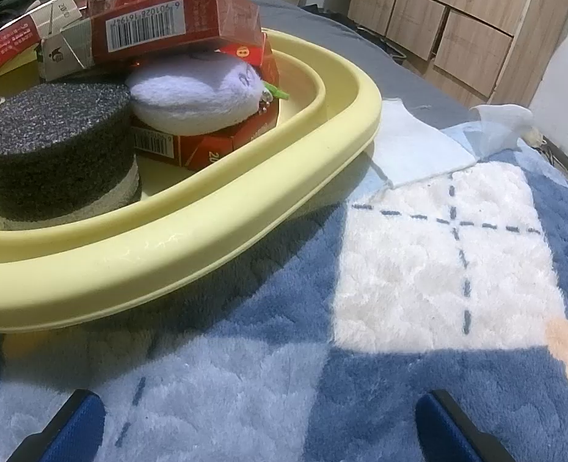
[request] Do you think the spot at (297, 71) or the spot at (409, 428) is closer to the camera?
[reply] Looking at the spot at (297, 71) and the spot at (409, 428), the camera sits closer to the spot at (409, 428).
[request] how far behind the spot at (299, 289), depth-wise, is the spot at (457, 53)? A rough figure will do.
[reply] The front-to-back separation from the spot at (299, 289) back to the spot at (457, 53) is 1433 millimeters.
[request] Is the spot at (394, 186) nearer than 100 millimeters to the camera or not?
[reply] nope
